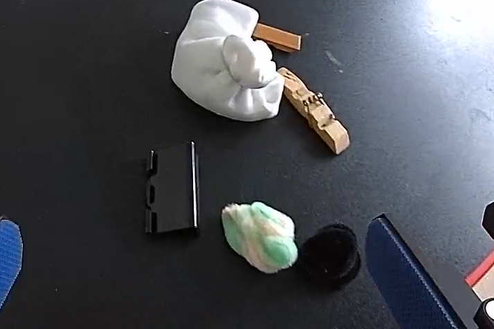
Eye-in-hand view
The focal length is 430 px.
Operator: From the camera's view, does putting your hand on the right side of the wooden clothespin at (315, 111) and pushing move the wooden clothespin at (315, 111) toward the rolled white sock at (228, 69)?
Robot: Yes.
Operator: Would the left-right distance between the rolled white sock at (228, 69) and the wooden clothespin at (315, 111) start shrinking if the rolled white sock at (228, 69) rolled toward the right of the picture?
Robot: Yes.
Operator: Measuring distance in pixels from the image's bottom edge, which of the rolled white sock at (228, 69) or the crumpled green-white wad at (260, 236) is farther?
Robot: The rolled white sock.
